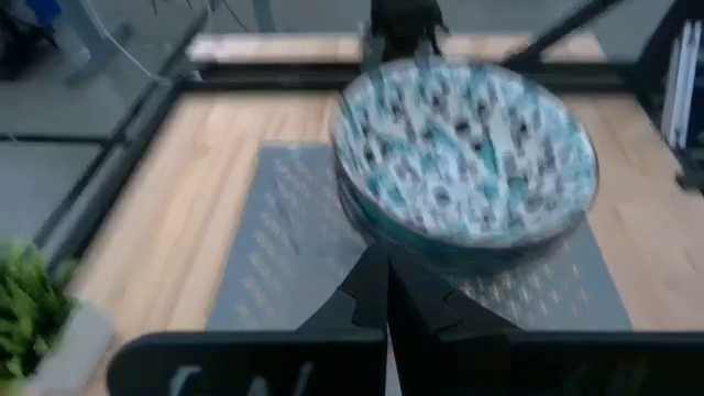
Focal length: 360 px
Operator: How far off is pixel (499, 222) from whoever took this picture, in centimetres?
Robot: about 18.0cm
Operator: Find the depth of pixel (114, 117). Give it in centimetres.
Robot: about 200.2cm
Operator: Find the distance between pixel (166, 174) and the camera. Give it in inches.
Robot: about 19.1in
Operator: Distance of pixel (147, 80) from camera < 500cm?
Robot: yes
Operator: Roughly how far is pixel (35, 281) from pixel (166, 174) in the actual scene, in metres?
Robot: about 0.238m
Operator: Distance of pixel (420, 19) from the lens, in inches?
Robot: about 18.8in
